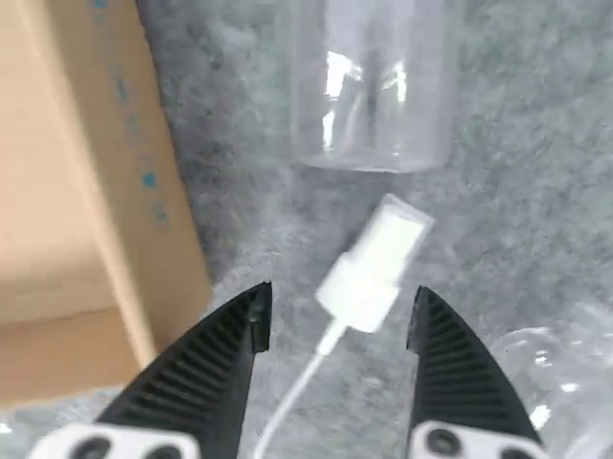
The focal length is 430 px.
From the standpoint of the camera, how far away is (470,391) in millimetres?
89

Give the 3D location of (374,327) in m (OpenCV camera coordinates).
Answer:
(0.025, 0.035, 0.149)

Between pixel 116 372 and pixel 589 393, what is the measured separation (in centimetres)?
16.8

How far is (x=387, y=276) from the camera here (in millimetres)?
145

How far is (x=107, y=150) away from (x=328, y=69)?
0.070 metres

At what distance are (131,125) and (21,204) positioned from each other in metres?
0.067

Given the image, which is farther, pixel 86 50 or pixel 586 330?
pixel 586 330

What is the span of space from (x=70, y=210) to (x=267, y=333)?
83 mm

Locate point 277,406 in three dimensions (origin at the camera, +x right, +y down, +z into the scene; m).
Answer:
(-0.010, 0.072, 0.174)

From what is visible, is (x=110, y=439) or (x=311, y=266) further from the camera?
(x=311, y=266)

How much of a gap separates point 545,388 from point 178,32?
0.179m

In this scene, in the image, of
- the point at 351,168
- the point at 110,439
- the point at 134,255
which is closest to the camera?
the point at 110,439

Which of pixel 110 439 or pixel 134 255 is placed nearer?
pixel 110 439

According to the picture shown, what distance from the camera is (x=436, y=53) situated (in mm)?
131

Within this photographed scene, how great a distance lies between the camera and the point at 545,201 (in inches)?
5.63

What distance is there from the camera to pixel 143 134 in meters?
0.119

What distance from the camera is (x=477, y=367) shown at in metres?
0.096

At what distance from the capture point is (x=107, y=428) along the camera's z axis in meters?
0.075

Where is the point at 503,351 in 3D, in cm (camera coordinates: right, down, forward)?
(7.4, 4.6, 16.1)

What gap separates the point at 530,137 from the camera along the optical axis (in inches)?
5.39

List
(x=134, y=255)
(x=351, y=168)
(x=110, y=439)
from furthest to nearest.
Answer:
1. (x=351, y=168)
2. (x=134, y=255)
3. (x=110, y=439)

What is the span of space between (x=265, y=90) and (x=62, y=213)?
0.270 ft

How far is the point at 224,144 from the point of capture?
0.143 m
